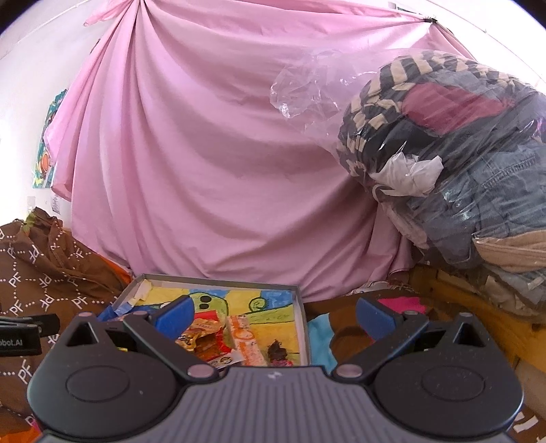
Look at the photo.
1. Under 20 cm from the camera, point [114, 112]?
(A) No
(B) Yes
(A) No
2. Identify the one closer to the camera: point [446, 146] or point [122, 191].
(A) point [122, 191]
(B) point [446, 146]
(B) point [446, 146]
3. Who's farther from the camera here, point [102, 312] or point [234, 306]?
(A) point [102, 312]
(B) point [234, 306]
(B) point [234, 306]
